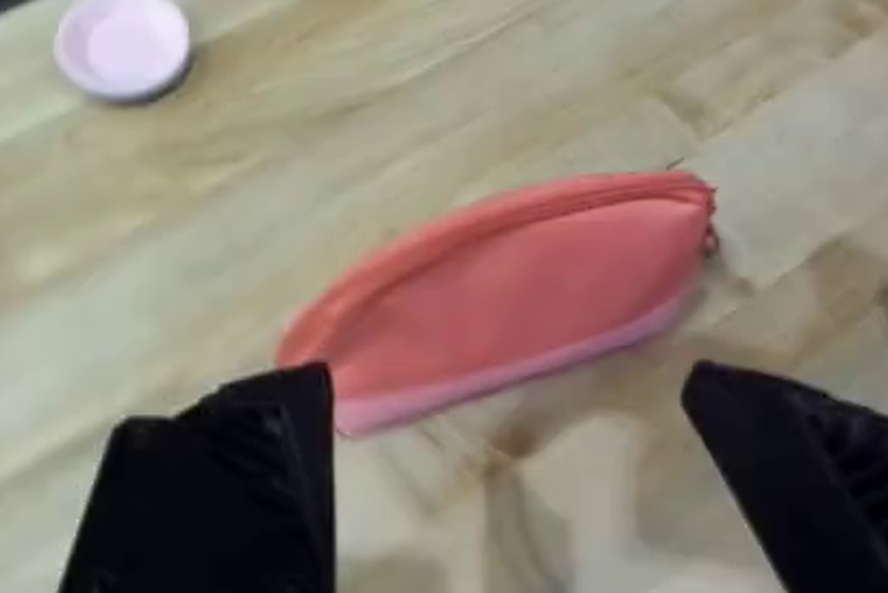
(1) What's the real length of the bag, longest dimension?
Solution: 22.4 centimeters
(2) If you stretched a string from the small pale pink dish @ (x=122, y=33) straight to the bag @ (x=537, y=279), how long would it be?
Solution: 29.8 centimeters
